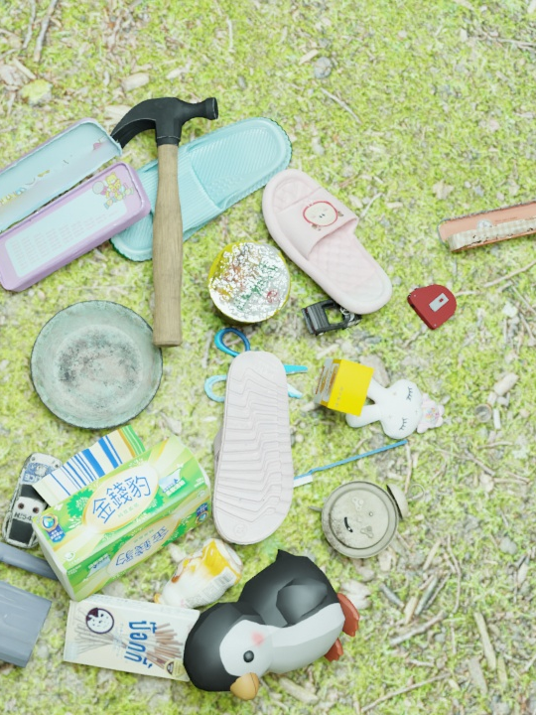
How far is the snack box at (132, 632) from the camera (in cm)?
105.4
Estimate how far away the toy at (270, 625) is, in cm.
103.1
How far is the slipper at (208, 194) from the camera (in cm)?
115.3
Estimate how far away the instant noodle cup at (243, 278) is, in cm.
111.5
